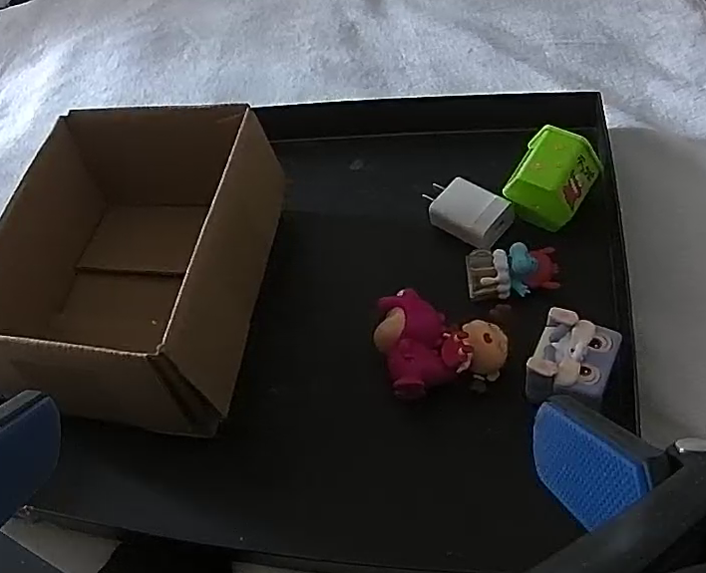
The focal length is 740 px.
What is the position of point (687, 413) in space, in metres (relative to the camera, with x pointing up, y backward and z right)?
(-0.069, -0.359, 0.176)

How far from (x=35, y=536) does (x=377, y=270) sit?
0.262 meters

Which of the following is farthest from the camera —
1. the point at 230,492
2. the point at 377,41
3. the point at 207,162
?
the point at 377,41

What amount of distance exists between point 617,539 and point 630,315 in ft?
1.080

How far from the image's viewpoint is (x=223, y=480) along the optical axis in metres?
0.388

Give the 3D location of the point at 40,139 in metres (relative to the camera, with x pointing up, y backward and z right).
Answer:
(0.136, -0.645, -0.294)

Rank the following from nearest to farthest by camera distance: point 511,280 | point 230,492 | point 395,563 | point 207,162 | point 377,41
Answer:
point 395,563, point 230,492, point 511,280, point 207,162, point 377,41

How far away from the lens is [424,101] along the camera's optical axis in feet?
1.678

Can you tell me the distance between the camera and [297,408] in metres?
0.411

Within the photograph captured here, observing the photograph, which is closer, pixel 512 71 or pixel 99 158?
pixel 99 158

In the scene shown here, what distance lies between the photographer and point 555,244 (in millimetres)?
447

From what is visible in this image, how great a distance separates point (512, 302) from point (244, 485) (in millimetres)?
183

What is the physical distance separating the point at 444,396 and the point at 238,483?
120 mm

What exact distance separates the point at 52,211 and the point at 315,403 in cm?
21.9

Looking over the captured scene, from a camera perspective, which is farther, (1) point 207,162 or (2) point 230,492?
(1) point 207,162

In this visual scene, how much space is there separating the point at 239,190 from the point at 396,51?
0.275 metres

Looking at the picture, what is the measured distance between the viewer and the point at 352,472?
0.380 meters

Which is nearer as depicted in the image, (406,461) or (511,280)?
(406,461)

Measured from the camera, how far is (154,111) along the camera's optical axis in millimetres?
458

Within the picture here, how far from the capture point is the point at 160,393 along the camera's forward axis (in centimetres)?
35.3

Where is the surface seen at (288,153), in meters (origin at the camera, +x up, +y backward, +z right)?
(0.098, -0.544, -0.047)

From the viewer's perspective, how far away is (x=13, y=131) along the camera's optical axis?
2.194 feet

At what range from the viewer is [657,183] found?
461 millimetres
